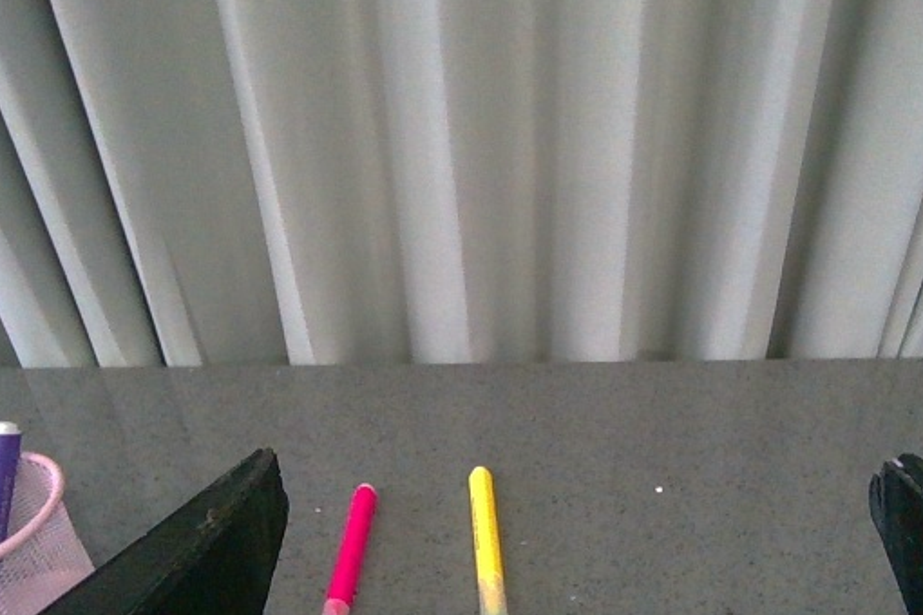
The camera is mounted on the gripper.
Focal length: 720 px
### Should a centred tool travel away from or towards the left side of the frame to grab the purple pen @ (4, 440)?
Towards

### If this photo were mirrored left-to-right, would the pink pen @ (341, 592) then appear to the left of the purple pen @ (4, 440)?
Yes

